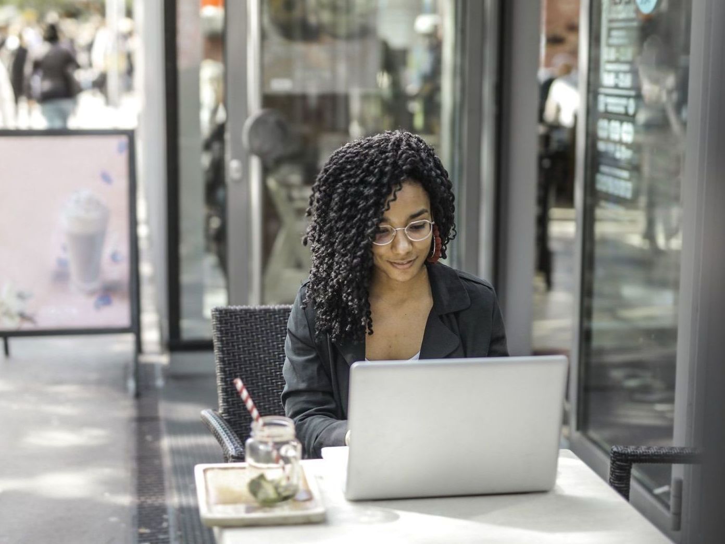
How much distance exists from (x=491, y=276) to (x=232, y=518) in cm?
364

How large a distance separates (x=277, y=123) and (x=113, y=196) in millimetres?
867

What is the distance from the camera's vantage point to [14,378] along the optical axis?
18.5ft

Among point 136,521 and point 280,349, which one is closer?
point 280,349

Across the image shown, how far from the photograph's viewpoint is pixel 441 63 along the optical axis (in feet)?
18.1

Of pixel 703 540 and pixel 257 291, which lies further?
pixel 257 291

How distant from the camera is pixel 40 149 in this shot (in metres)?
5.46

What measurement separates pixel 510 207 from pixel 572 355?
3.85 ft

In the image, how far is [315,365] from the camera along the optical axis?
8.54 feet

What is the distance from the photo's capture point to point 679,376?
3330 millimetres

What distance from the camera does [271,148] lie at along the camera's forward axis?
546cm

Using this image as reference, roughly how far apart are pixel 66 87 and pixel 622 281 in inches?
348

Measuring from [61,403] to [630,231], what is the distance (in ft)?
8.96

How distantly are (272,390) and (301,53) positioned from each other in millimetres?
2824

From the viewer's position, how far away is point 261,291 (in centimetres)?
570

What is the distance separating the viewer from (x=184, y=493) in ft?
13.5

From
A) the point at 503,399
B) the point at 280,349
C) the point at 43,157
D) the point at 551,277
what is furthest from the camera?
the point at 551,277

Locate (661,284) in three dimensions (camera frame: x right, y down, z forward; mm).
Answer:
(987, 40, 3805)

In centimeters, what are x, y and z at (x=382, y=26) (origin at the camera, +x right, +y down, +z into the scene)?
(9, -117, 550)

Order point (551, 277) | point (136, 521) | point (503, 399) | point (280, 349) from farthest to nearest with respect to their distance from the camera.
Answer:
point (551, 277) → point (136, 521) → point (280, 349) → point (503, 399)

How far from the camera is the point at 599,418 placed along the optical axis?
4254mm

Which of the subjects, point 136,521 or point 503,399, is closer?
point 503,399

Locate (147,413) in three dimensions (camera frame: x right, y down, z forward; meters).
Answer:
(-0.96, 0.63, 5.12)
